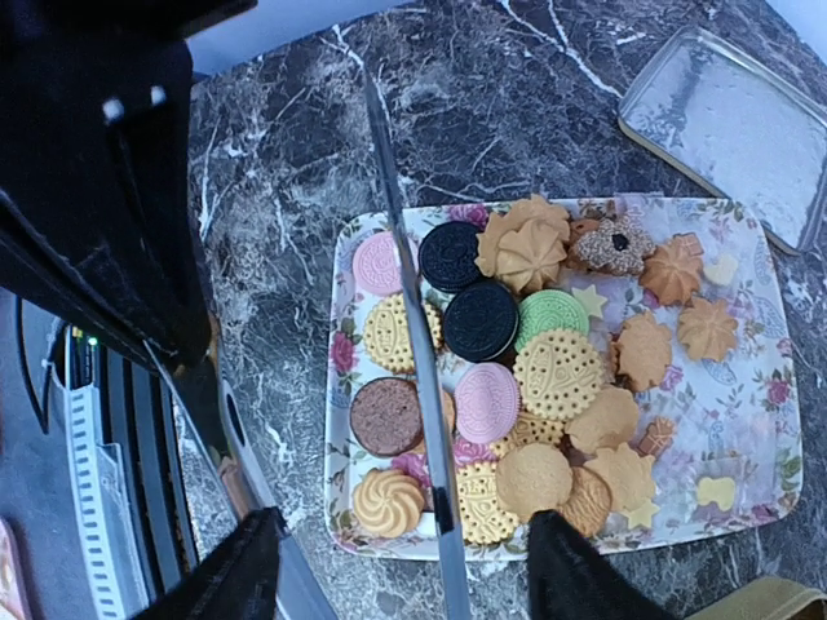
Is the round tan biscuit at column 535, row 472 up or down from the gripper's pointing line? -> down
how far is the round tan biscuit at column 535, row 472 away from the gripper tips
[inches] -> 5.4
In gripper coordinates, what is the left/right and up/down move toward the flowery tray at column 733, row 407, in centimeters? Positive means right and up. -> +20.4, -6.0
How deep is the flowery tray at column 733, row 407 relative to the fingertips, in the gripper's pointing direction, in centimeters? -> 10.8
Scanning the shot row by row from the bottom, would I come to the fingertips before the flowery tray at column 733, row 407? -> yes
